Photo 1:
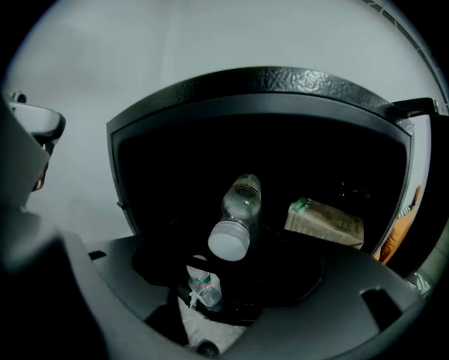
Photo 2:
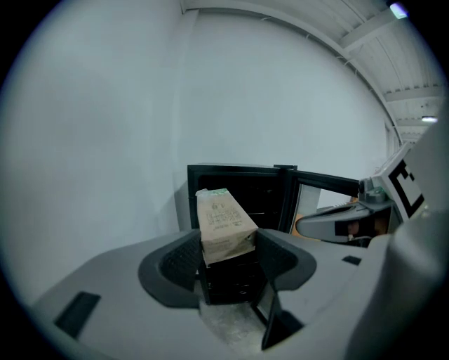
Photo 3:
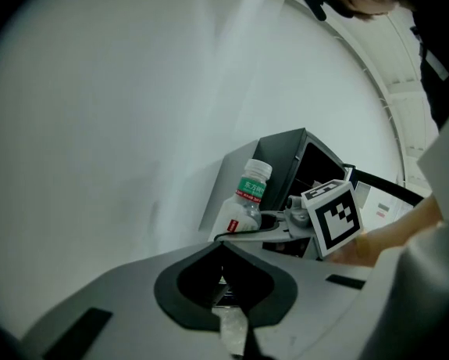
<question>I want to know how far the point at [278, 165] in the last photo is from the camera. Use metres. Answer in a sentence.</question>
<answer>I'd say 0.431 m.</answer>
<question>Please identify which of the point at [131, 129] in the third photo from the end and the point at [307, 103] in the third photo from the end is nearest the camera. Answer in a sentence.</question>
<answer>The point at [307, 103] in the third photo from the end is closer.</answer>
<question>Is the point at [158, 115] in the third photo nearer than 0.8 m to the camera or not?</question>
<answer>Yes.</answer>
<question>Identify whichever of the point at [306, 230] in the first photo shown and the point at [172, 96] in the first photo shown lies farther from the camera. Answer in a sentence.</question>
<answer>It's the point at [306, 230] in the first photo shown.</answer>
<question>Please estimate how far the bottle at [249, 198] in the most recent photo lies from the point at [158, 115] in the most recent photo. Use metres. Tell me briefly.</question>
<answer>Just about 0.536 m.</answer>
